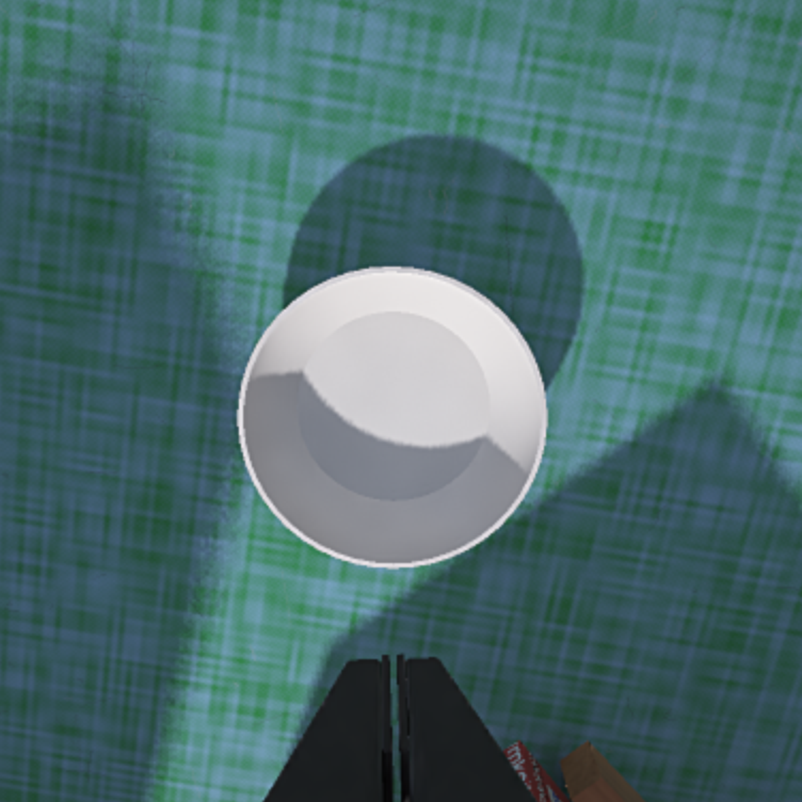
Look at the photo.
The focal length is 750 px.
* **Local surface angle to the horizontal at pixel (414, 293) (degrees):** 54 deg
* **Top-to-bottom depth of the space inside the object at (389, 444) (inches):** 0.7 inches
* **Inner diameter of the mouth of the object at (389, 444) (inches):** 2.9 inches
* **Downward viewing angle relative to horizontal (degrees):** 79 deg
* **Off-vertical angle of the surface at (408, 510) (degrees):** 45 deg
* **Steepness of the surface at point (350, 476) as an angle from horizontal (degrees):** 1 deg
